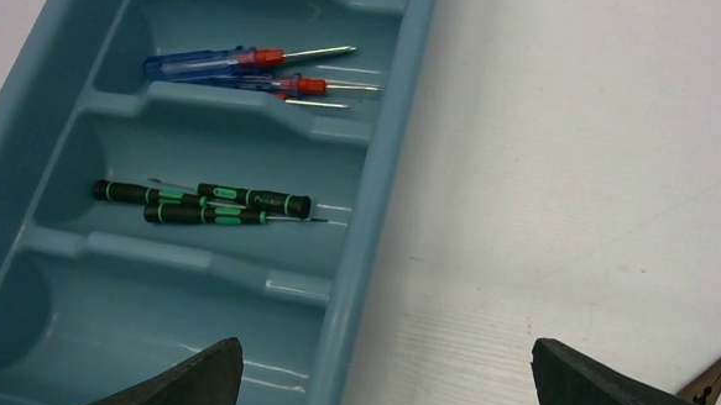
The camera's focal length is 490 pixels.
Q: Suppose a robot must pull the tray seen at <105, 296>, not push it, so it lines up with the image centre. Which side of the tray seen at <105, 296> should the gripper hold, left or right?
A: right
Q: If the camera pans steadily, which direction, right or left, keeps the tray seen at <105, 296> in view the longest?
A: left
